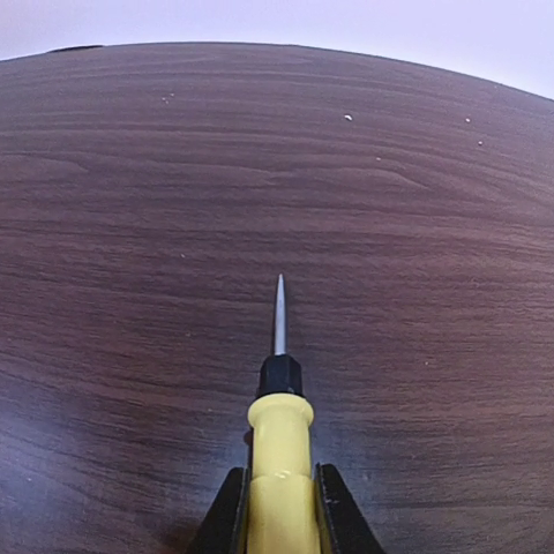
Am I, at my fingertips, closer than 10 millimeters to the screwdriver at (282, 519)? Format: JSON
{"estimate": false}
